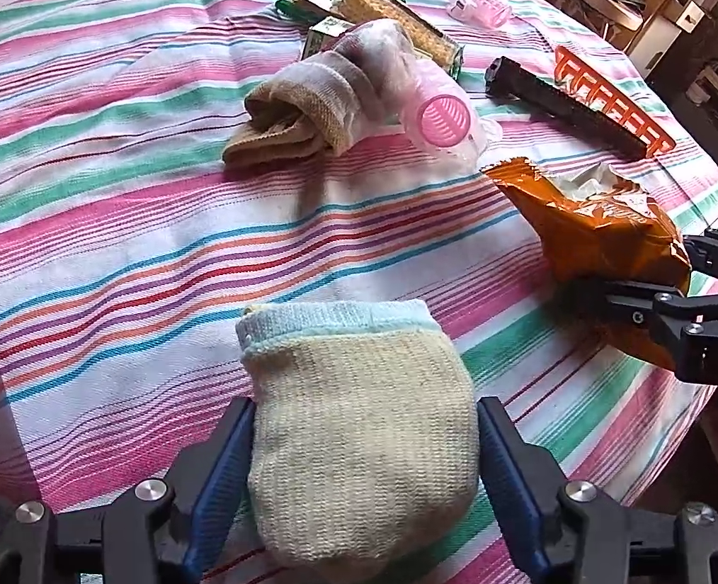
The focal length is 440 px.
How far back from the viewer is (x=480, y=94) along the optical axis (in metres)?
0.278

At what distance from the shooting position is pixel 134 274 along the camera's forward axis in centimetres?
13.8

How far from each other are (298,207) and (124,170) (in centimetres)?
7.7

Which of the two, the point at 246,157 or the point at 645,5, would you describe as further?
the point at 645,5

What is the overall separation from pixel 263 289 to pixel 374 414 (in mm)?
69

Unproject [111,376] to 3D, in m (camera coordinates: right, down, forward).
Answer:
(-0.077, 0.026, 0.118)

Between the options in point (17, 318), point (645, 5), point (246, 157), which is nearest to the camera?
point (17, 318)

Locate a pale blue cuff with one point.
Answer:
[344,318]

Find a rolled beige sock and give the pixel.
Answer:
(294, 114)

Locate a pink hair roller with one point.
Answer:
(439, 120)

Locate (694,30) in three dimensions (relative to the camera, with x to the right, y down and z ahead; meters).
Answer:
(1.701, -1.325, 1.408)

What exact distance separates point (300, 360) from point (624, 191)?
0.170m

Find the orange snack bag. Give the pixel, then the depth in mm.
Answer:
(598, 226), 156 mm

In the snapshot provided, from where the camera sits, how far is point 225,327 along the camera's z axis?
5.46 inches

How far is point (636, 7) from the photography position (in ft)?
3.863

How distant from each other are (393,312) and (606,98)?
0.334 meters

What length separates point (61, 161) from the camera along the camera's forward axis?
0.153 metres

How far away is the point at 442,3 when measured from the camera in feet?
1.198

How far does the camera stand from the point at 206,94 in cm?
19.8

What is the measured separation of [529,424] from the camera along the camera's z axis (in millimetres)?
150

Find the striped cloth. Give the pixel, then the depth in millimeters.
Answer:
[127,232], 147 millimeters

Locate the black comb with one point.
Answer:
(563, 105)

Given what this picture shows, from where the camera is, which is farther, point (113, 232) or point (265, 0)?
point (265, 0)
